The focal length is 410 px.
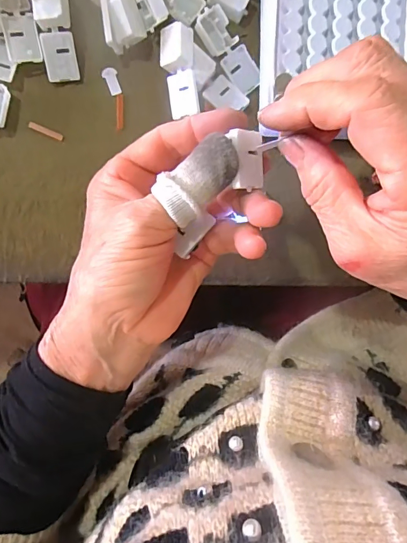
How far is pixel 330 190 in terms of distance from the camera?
6.88 inches

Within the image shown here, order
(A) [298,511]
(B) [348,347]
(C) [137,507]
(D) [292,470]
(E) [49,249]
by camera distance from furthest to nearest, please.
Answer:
(B) [348,347], (E) [49,249], (C) [137,507], (D) [292,470], (A) [298,511]

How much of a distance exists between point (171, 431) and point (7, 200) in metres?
0.189

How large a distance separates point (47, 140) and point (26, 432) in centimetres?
17.6

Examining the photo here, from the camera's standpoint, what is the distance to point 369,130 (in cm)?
14.0

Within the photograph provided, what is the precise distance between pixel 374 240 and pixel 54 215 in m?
0.194

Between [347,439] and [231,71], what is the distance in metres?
0.235

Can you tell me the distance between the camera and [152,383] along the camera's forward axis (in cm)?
31.0

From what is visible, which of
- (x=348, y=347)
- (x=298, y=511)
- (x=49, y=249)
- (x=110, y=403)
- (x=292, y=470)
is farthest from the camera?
(x=348, y=347)

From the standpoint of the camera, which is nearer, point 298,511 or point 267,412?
point 298,511

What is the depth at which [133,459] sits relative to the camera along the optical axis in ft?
0.941

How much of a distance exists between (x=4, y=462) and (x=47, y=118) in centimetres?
20.4

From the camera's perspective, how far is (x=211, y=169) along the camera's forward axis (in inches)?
7.18

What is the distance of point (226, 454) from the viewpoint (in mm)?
219

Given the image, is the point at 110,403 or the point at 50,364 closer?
the point at 50,364

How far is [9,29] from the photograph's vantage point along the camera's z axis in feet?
0.799

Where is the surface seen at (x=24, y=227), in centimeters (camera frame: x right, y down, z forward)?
(-11.6, -2.9, 26.1)

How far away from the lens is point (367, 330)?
0.366 metres

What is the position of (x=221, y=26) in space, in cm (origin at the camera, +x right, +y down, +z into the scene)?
(1.2, -16.0, 26.5)

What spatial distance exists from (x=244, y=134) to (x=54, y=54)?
0.472 ft

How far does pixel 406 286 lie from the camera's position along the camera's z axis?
6.95 inches

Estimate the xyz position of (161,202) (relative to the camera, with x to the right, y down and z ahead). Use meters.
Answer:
(-0.019, -0.031, 0.183)

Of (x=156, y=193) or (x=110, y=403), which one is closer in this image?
(x=156, y=193)
